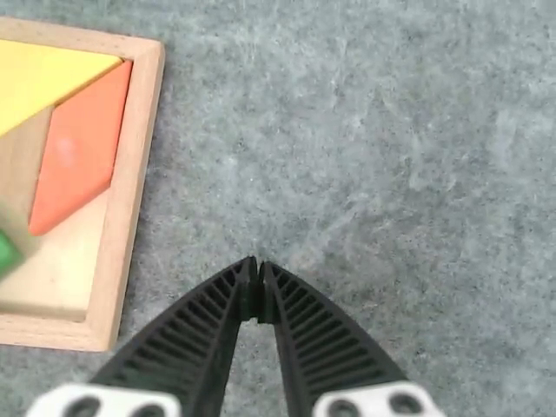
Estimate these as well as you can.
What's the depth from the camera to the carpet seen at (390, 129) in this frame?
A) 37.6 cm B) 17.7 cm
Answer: B)
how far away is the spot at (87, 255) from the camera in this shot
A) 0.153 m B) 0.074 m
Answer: A)
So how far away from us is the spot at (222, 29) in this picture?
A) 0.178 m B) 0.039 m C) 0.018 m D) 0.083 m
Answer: A)
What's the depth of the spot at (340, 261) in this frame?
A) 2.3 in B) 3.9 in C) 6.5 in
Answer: C)
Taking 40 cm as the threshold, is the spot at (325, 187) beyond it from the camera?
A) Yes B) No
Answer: B)
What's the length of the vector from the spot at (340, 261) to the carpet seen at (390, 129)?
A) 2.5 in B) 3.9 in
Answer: A)
